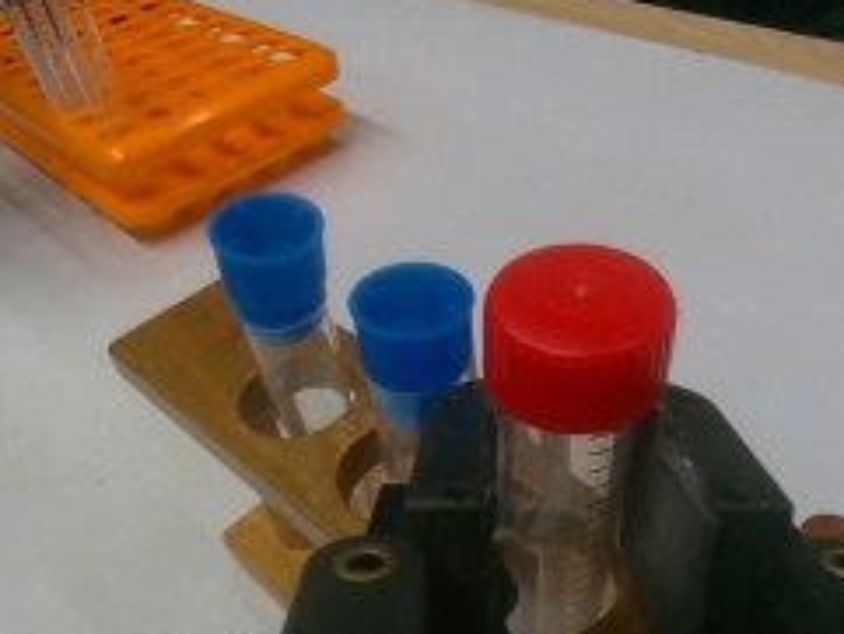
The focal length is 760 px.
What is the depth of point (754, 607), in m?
0.073
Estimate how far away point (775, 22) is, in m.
1.767
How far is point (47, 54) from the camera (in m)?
0.314
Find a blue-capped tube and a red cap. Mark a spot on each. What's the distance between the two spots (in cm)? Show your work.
Blue-capped tube: pixel (264, 229), depth ≈ 11.1 cm
Red cap: pixel (579, 302), depth ≈ 7.1 cm
Gap in the image plane ≈ 4.4 cm
Depth gap = 11.1 - 7.1 = 4.0 cm
Distance = √(gap in the image plane² + depth gap²) = √(4.4² + 4.0²) = 5.9 cm
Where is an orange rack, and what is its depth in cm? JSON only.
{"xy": [218, 117], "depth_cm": 32.6}
